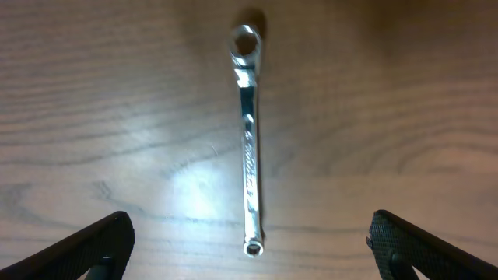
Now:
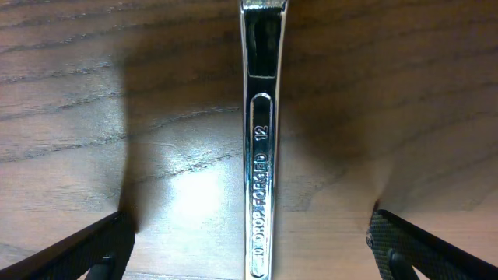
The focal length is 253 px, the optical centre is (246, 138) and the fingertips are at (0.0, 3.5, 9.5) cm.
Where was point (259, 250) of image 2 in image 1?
[251, 209]
